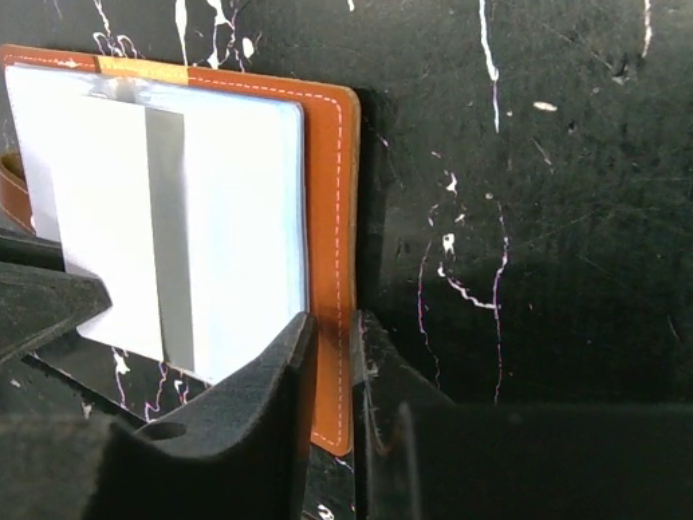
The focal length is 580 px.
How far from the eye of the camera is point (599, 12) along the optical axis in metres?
0.099

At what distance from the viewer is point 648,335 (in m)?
0.110

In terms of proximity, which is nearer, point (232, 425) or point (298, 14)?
point (232, 425)

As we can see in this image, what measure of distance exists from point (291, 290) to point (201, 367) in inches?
2.08

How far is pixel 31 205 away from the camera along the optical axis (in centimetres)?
21.8

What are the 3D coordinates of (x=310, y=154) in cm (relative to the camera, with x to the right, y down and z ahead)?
(-0.9, -2.5, 14.0)

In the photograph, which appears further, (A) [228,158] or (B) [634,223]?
(A) [228,158]

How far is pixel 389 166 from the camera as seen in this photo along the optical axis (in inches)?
5.31

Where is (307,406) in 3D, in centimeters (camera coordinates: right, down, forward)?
(-0.8, 3.2, 12.7)

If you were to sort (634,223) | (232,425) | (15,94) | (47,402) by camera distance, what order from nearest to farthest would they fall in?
(232,425)
(634,223)
(15,94)
(47,402)

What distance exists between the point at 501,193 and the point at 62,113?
140mm

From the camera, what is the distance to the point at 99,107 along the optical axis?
6.74 inches

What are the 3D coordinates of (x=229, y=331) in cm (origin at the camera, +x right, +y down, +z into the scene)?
(-3.4, 2.1, 17.2)

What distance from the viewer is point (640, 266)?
10.7 cm

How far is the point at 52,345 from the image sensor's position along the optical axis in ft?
0.916

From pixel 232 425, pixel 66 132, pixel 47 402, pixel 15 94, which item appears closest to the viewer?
pixel 232 425

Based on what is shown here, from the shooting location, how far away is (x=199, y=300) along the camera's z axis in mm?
176

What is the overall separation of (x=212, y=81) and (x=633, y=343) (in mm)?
121

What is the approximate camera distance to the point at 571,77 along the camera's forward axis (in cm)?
10.5

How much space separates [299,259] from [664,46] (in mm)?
92

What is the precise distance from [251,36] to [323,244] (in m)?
0.056

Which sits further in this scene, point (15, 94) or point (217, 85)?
point (15, 94)

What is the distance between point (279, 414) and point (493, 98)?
74 mm
